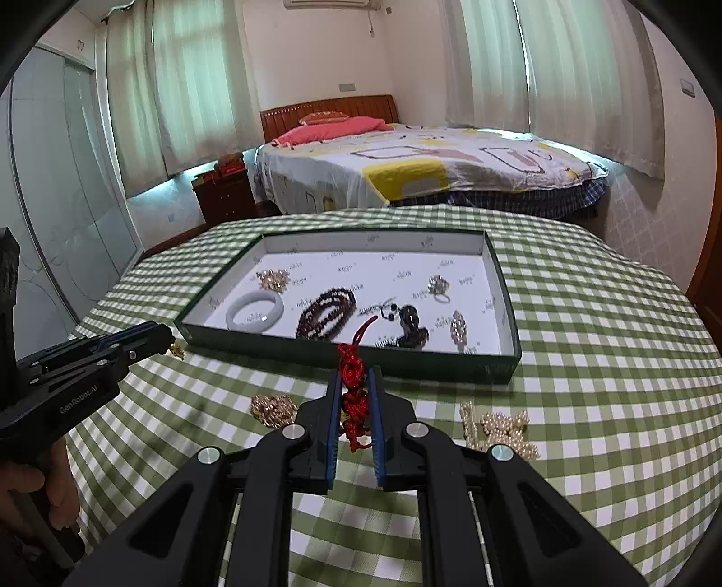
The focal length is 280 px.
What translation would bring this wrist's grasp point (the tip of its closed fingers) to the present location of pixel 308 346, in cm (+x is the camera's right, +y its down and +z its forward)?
(-3.5, -0.9, 8.2)

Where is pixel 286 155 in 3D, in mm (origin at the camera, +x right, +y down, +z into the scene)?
(-342, -793, 1234)

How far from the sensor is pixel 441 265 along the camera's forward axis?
32.7 cm

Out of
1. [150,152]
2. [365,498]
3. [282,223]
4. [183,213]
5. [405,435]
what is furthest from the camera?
[183,213]

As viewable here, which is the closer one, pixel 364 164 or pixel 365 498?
pixel 365 498

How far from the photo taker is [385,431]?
0.248 feet

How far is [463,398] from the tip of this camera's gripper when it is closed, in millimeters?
105

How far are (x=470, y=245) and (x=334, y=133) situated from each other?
1.978 m

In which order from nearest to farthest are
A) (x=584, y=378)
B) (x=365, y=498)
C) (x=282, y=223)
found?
(x=365, y=498) < (x=584, y=378) < (x=282, y=223)

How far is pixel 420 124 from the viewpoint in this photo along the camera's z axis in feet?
7.087

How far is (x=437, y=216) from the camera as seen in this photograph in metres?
0.501

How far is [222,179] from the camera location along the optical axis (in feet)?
5.988

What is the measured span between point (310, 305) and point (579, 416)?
0.273 metres

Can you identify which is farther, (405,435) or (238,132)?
(238,132)

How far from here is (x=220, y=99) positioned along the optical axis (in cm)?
164.8

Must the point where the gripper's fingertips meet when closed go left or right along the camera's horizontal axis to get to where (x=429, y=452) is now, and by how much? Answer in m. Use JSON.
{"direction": "right", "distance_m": 0.019}

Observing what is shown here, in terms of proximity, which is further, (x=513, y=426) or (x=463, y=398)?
(x=463, y=398)

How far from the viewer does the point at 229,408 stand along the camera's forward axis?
208mm

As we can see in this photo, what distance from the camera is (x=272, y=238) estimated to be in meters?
0.409

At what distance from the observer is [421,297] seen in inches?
11.26

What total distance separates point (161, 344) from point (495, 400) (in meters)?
0.245

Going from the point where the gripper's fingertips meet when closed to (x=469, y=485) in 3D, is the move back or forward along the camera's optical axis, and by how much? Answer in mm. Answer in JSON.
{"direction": "back", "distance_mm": 70}

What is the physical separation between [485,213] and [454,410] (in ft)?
1.485

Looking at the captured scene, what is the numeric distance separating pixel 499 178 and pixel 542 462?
0.786m

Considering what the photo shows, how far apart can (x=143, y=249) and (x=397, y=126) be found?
269.6 centimetres

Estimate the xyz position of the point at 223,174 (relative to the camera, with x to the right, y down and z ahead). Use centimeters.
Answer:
(-102.2, -106.8, 182.7)

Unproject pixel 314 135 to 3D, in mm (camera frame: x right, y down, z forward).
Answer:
(-291, -1331, 1797)
